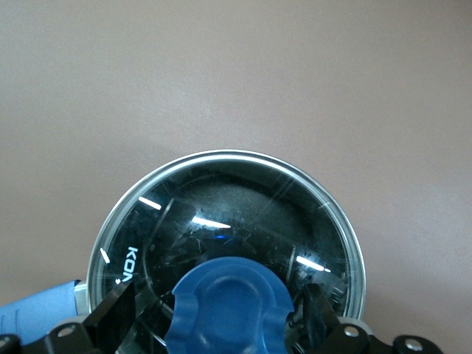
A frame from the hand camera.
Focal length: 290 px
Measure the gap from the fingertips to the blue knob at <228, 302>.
about 0.027 metres
